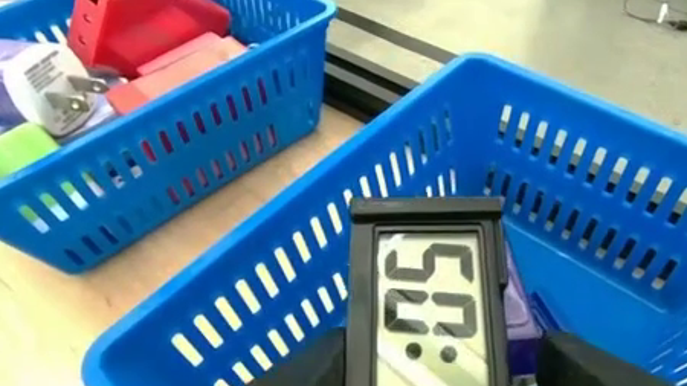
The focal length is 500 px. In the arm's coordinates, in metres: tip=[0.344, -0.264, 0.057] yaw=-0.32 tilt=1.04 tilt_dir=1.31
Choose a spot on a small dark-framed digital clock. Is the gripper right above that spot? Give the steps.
Small dark-framed digital clock: pixel (435, 336)
Going straight down, the gripper lands at: (440, 342)
Offset right in the picture: about -0.001 m
Offset up in the picture: about -0.006 m
Picture right, in the arm's axes = (cos(yaw), sin(yaw)) = (cos(-0.32), sin(-0.32)) = (0.949, -0.315)
Picture up, in the arm's axes = (-sin(yaw), cos(yaw)) = (0.315, 0.949)
Move = offset right * picture right + offset up * picture up = -0.001 * (0.949, -0.315) + (-0.006) * (0.315, 0.949) = (-0.003, -0.005) m
Goal = tip + move = (0.344, -0.264) + (-0.003, -0.005) = (0.341, -0.269) m
Length of the move = sqrt((-0.003)^2 + (-0.005)^2) = 0.006 m
Lined up (within 0.02 m)? 0.006 < 0.02, so yes
